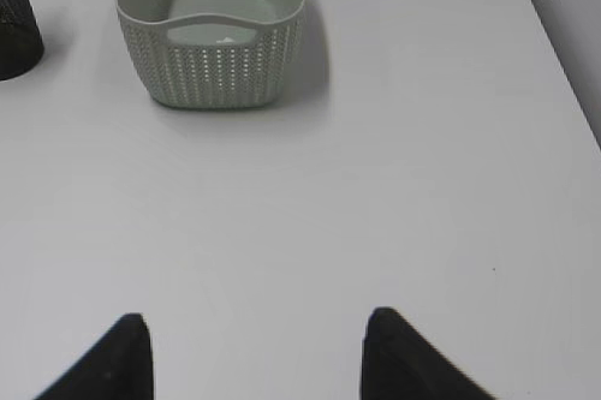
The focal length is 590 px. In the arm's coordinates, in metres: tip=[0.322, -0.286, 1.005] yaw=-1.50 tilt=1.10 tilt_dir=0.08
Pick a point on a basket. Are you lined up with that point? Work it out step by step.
Basket: pixel (212, 15)
Spot straight below the gripper: below the picture
Error right in the picture ≈ -0.029 m
Error up in the picture ≈ 0.336 m
Picture right, in the arm's axes = (cos(yaw), sin(yaw)) = (cos(-1.50), sin(-1.50)) = (0.071, -0.997)
Picture up, in the arm's axes = (-sin(yaw), cos(yaw)) = (0.997, 0.071)
Move = error right × picture right + error up × picture up = -0.029 × (0.071, -0.997) + 0.336 × (0.997, 0.071) = (0.333, 0.053) m
Goal = tip + move = (0.322, -0.286) + (0.333, 0.053) = (0.655, -0.233) m
Distance to move = √(0.333² + 0.053²) = 0.337 m
Lined up (within 0.02 m)? 0.337 ≥ 0.02, so no
